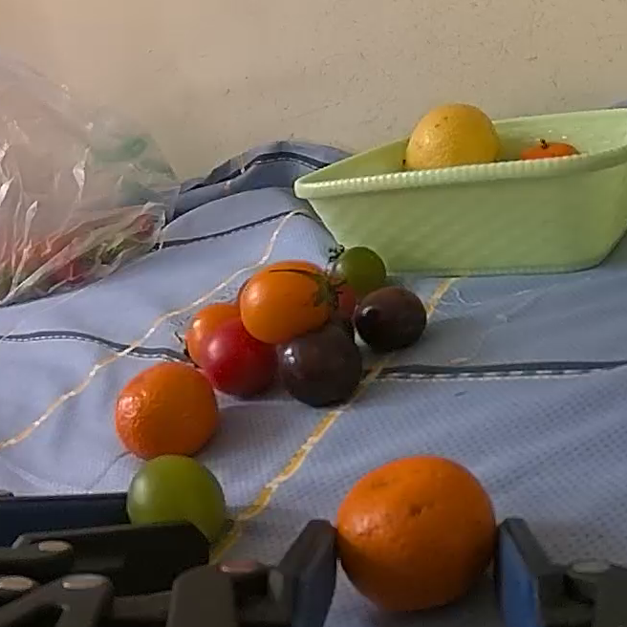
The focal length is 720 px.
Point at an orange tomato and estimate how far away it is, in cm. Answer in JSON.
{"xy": [283, 304], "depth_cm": 25.3}
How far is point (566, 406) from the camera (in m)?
0.221
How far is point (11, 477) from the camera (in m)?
0.264
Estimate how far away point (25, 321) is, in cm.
45.4
